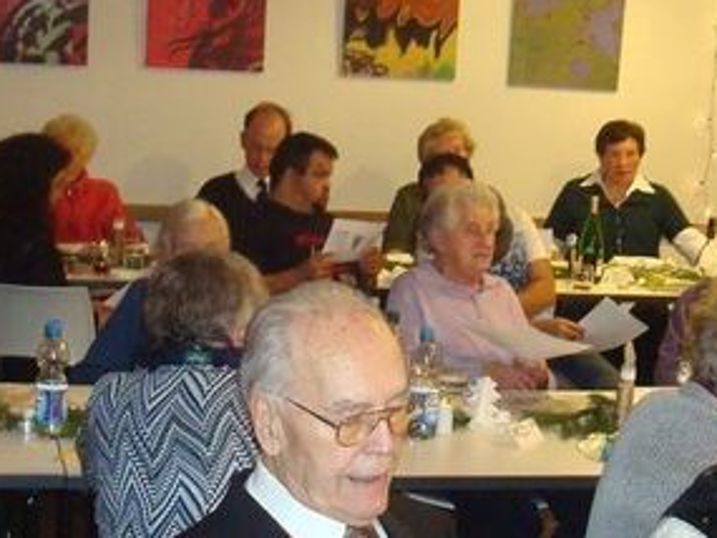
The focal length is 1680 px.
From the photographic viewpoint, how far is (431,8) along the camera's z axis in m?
9.03

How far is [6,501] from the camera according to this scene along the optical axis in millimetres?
4257

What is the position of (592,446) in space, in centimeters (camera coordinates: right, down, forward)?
(60, 45, 433)

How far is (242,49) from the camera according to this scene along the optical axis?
29.1 feet

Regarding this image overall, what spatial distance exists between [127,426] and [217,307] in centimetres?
36

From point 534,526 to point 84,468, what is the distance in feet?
5.18

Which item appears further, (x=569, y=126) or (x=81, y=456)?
(x=569, y=126)

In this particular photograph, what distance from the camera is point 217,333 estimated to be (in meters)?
3.52

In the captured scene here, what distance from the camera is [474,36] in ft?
29.9

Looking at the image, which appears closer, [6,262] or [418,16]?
[6,262]

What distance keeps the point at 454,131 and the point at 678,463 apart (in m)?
4.64

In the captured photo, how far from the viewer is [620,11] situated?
30.4 ft

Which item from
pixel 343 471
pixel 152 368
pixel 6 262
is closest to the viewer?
pixel 343 471

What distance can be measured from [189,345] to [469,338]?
2.00 metres

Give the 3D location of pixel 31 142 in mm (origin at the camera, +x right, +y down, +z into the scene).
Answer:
(-1120, -435, 5726)

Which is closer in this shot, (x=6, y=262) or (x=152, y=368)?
(x=152, y=368)

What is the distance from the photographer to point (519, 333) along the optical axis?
203 inches

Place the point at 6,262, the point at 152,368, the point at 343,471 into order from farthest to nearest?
the point at 6,262, the point at 152,368, the point at 343,471

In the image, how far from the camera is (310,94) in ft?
29.5

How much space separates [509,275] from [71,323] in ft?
6.11

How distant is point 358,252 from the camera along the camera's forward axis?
6588mm

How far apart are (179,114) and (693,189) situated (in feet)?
9.71

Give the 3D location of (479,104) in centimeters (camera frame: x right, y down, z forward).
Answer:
(66, -90, 919)
